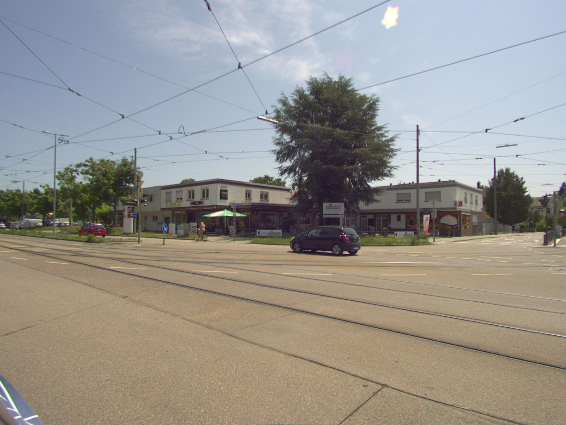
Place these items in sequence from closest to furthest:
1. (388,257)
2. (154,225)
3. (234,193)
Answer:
(388,257), (234,193), (154,225)

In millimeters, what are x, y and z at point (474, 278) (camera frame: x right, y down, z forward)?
(5191, 1727, 9584)

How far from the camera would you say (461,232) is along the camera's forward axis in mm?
47132

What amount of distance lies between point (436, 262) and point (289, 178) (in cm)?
3058

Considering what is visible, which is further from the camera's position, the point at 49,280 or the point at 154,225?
the point at 154,225

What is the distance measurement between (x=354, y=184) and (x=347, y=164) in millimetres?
2641

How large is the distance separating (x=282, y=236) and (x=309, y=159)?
11100 millimetres

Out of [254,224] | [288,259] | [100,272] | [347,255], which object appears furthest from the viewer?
[254,224]

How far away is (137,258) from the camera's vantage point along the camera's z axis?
1500 cm

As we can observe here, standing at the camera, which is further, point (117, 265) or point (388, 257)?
point (388, 257)

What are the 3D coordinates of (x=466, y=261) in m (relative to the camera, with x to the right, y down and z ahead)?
(7.74, 2.01, 14.89)

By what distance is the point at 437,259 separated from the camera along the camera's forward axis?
615 inches

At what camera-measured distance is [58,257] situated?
15354mm

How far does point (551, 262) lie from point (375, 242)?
23.7 ft

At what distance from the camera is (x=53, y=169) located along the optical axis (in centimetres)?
3531

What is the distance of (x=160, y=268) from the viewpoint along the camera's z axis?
11.5m

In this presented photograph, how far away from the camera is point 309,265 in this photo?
13.0 meters

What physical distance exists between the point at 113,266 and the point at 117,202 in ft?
168

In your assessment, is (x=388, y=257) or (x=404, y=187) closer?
(x=388, y=257)

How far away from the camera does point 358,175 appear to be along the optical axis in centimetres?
4189

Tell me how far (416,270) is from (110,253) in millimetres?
14749

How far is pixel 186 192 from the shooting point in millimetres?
49086

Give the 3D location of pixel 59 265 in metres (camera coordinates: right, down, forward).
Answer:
(-7.70, 1.78, 12.13)
